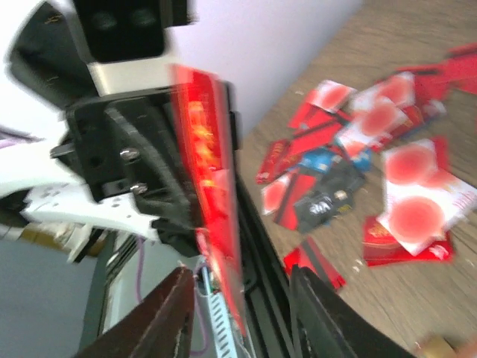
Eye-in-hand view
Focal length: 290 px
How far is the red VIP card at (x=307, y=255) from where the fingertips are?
315mm
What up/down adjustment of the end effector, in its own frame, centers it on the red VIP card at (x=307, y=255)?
down by 186mm
